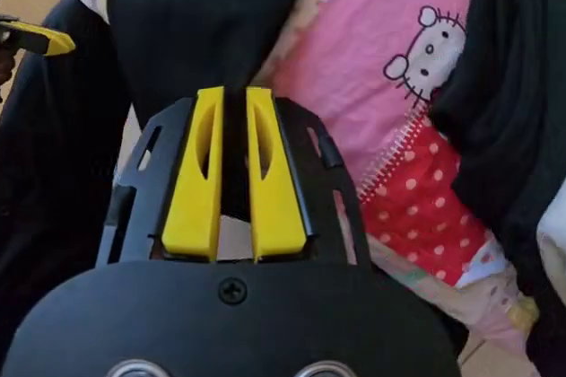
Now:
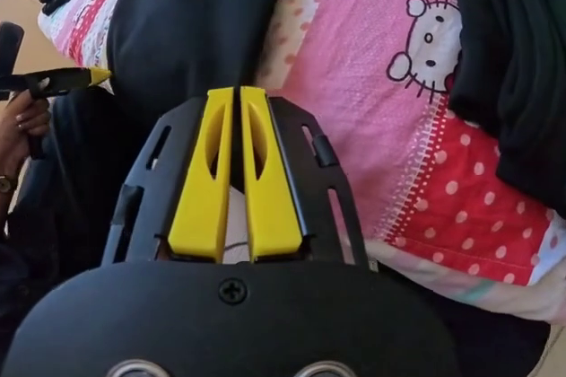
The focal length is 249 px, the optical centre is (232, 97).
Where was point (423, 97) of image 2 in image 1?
[409, 100]
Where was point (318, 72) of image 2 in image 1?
[322, 51]
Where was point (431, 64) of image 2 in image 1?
[424, 73]
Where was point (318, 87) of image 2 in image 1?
[318, 65]
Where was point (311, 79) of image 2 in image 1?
[313, 56]
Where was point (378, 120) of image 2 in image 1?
[364, 110]
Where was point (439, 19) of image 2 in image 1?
[445, 34]
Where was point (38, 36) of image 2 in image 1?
out of view
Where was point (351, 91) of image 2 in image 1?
[347, 76]
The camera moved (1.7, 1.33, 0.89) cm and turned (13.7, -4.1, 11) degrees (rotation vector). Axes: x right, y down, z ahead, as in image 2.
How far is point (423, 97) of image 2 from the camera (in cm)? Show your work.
Same point in image 1: (409, 100)
Lens distortion: too large to triangulate
Depth by eye ≈ 14.1 cm
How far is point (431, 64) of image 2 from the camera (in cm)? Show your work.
Same point in image 1: (424, 73)
Lens distortion: too large to triangulate
Depth by eye ≈ 14.6 cm
